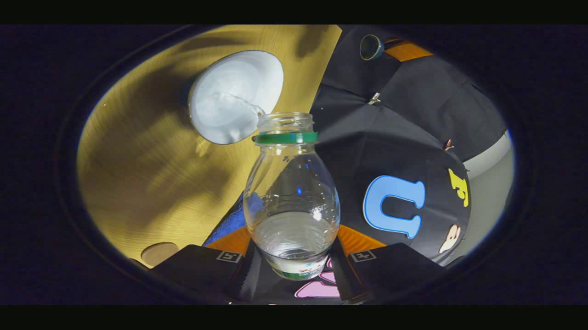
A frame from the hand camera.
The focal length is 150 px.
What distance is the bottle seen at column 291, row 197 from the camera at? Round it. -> 3 inches.
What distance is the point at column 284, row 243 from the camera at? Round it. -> 4 inches.
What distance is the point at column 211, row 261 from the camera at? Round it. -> 3 inches.
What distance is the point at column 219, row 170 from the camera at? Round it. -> 7 inches.
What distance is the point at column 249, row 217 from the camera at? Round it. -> 4 inches.
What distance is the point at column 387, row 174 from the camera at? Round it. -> 25 inches.
